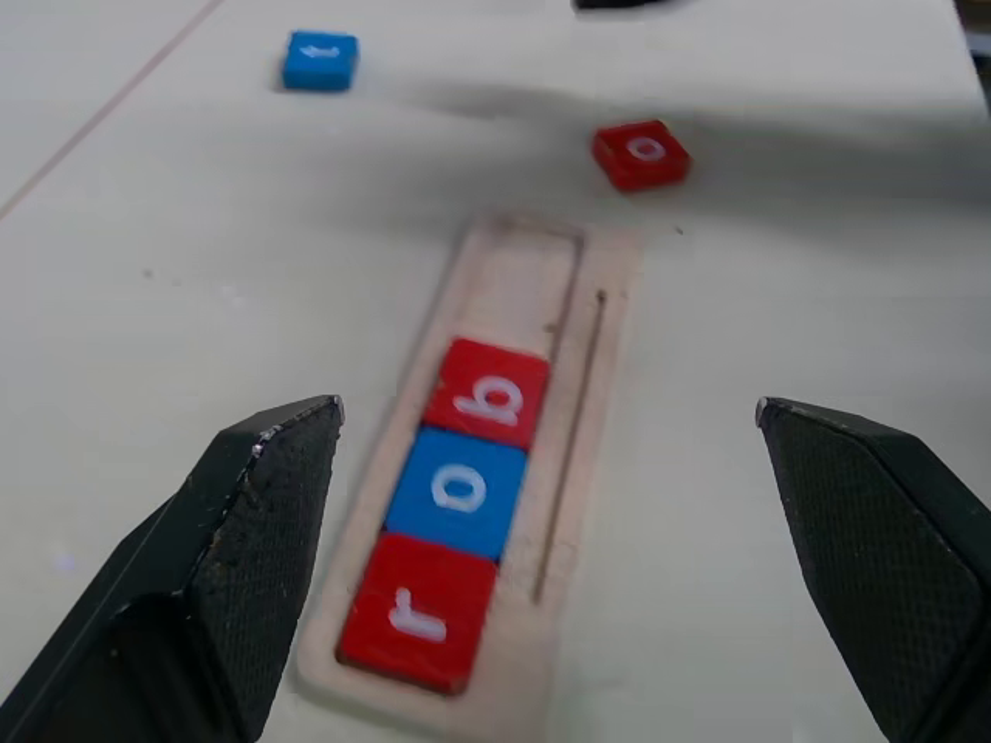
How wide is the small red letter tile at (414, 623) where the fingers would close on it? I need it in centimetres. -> I'd say 3.0 cm.
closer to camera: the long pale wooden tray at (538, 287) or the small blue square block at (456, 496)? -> The small blue square block, I think.
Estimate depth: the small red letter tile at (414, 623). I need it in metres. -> It's 0.143 m away.
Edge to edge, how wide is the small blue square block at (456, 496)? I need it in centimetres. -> It's about 3.1 cm across.
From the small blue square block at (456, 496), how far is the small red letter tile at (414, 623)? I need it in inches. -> Around 1.3 in, point to point.
